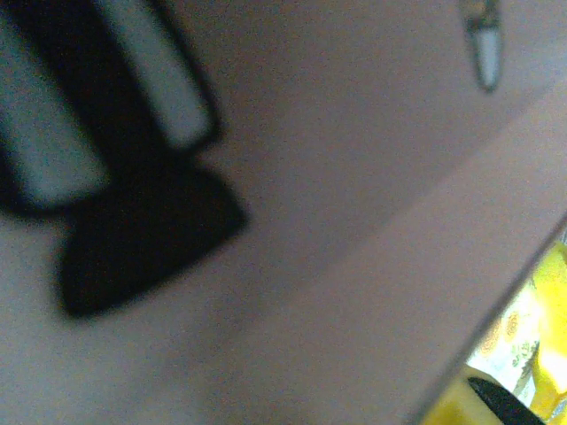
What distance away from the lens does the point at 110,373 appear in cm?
9.2

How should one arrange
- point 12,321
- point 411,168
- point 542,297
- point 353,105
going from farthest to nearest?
point 542,297, point 411,168, point 353,105, point 12,321

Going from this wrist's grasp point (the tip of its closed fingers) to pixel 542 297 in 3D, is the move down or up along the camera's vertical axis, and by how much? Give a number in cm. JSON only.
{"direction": "down", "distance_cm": 3.7}

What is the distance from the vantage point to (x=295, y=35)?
0.109 meters

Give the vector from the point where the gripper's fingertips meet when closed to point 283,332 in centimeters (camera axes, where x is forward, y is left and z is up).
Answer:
(3.2, 0.3, -0.9)

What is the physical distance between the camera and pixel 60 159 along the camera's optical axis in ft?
0.256

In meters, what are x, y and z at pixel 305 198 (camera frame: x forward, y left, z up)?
(0.124, -0.007, 0.005)

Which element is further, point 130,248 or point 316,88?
point 316,88

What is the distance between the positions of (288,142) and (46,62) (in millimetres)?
67

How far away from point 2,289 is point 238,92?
2.99 inches

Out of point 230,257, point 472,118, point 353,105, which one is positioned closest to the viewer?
point 230,257

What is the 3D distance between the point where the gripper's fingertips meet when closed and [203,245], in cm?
3.7

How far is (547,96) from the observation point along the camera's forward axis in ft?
0.778

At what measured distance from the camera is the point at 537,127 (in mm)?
235

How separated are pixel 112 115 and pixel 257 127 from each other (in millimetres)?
41

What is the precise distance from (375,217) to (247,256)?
0.062m

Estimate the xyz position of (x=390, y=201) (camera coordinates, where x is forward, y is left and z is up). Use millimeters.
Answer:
(152, -46, 5)

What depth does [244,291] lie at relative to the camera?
0.114 meters

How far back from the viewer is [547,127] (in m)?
0.243

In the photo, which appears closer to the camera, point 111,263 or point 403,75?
point 111,263

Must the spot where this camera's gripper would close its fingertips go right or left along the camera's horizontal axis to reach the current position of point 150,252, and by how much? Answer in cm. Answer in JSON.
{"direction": "left", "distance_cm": 3.9}

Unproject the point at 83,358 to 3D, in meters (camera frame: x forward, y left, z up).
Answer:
(0.088, 0.052, -0.037)

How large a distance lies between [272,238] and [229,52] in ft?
0.193

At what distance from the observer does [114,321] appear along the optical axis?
91 millimetres

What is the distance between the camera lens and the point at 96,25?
0.078 m

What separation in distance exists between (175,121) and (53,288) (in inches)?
1.99

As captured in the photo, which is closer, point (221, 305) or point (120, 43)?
point (120, 43)
